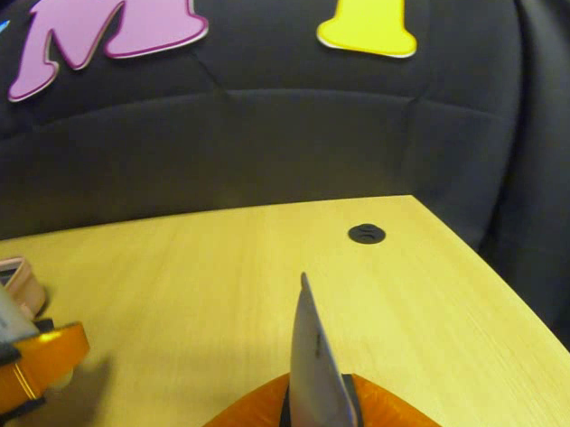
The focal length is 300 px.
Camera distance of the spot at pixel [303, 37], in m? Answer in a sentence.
The spot at pixel [303, 37] is at a depth of 0.357 metres.
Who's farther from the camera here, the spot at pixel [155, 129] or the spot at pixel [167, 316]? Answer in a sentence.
For the spot at pixel [155, 129] versus the spot at pixel [167, 316], the deeper object is the spot at pixel [155, 129].
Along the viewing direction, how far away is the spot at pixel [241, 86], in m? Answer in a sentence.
The spot at pixel [241, 86] lies at roughly 0.390 metres from the camera.
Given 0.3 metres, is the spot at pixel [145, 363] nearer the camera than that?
Yes.
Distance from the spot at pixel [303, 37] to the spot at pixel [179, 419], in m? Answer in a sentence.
The estimated distance from the spot at pixel [303, 37] to the spot at pixel [179, 419] is 0.523 metres.
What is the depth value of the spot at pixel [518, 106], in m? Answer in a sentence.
The distance from the camera to the spot at pixel [518, 106] comes out to 0.427 metres.
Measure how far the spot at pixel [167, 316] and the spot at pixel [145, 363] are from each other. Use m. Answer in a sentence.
Measured in 3D, the distance from the spot at pixel [167, 316] to the spot at pixel [145, 363] is 0.069 metres.
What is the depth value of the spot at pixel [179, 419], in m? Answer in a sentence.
Relative to the camera, the spot at pixel [179, 419] sits at a depth of 0.162 metres.
